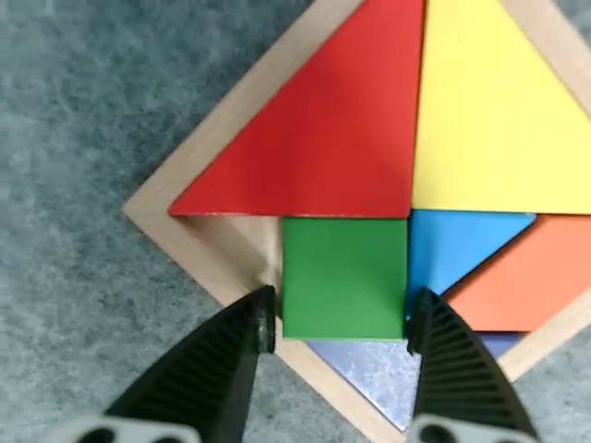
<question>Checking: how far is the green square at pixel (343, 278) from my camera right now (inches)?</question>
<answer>Approximately 4.8 inches.</answer>
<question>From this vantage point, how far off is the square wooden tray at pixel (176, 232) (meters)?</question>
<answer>Approximately 0.123 meters.</answer>
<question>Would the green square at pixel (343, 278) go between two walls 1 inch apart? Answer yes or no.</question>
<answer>No.</answer>
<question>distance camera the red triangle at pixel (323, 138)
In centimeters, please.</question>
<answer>Approximately 11.3 centimeters.</answer>
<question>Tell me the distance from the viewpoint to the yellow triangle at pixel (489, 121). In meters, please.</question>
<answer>Approximately 0.111 meters.</answer>
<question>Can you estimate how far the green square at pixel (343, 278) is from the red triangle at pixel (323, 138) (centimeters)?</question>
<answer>Approximately 4.0 centimeters.</answer>
